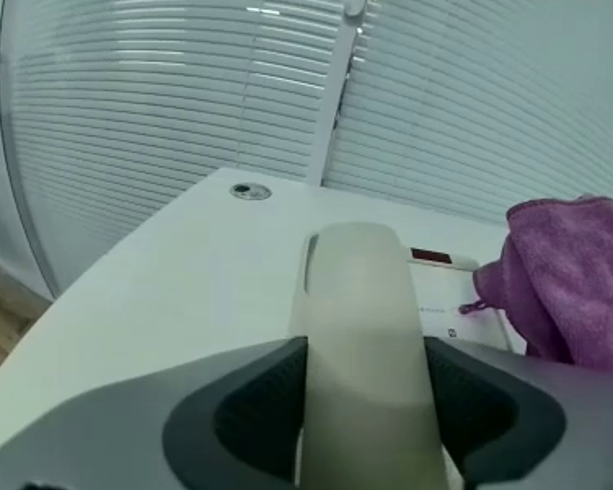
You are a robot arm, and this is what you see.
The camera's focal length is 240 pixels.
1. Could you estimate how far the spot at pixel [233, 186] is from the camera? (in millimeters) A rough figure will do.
426
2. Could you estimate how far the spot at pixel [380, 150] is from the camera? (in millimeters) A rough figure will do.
454
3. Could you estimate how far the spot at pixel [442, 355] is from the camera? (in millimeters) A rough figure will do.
79
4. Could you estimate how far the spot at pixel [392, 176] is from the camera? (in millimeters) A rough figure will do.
480
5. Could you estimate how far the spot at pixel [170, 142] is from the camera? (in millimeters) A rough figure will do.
493
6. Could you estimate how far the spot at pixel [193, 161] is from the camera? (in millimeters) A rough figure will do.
510
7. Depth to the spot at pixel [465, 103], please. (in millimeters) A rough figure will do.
367
